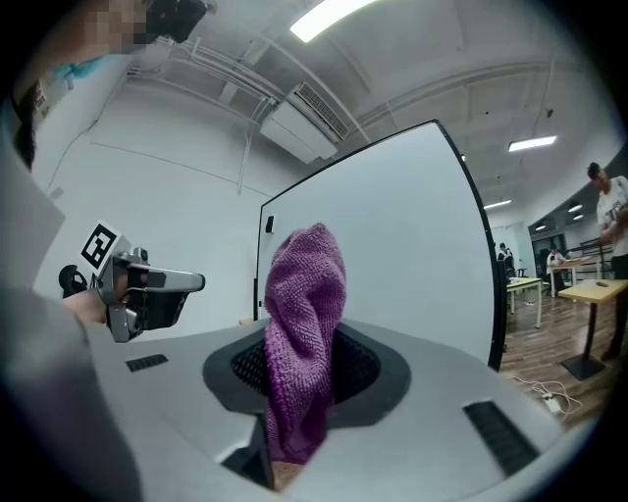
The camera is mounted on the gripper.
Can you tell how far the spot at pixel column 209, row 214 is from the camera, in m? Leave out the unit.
1.198
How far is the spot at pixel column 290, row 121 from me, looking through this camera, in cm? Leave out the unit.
141.4
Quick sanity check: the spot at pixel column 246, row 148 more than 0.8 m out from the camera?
Yep
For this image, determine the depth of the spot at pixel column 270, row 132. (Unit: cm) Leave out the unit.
154.7
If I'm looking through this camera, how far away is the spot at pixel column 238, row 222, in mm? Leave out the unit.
1412
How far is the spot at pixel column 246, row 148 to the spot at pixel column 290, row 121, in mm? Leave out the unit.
610
